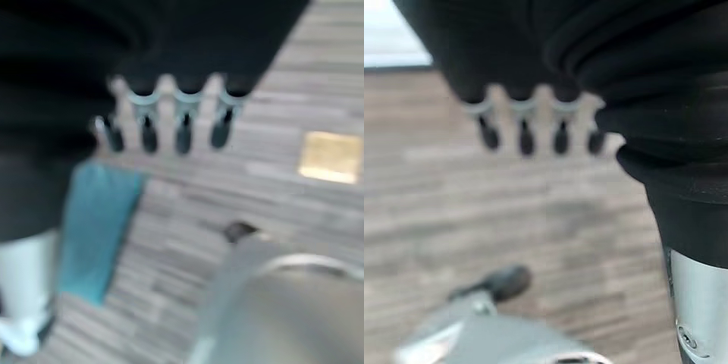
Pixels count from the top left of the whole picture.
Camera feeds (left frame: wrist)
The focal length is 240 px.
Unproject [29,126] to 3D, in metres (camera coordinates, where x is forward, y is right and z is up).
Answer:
(0.070, -0.045, 0.016)

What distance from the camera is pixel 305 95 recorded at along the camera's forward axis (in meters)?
0.671

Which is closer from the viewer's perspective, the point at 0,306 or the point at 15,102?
the point at 15,102

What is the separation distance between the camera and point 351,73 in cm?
64.6

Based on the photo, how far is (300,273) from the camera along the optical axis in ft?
0.531

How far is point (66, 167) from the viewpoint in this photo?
8.5 cm

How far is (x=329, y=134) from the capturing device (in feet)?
2.071

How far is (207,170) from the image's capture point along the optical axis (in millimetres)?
716

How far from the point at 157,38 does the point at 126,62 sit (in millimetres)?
11

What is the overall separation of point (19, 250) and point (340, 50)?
0.838 metres

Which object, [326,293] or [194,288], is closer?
[326,293]

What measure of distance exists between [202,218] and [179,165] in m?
0.180

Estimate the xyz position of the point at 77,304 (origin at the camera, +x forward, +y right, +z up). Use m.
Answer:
(0.746, -0.338, -0.397)

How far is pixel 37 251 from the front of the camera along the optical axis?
0.348ft

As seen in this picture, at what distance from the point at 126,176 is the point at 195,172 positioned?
22.8 centimetres

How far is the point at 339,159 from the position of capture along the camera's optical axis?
0.611m

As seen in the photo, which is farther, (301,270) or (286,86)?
(286,86)
